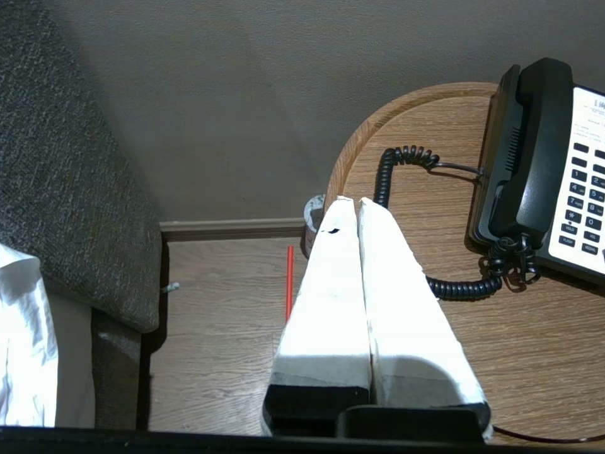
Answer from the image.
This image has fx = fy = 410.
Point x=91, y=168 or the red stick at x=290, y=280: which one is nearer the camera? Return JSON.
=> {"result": "point x=91, y=168"}
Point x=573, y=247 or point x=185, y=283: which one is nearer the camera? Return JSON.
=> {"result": "point x=573, y=247"}
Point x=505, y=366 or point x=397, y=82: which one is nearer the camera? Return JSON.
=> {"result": "point x=505, y=366"}
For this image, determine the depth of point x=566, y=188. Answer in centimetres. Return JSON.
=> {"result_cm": 38.3}
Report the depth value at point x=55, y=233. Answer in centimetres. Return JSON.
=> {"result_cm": 41.7}
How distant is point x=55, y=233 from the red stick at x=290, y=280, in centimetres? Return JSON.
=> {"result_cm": 64.9}
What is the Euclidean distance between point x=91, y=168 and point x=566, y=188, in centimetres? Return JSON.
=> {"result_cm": 54.1}
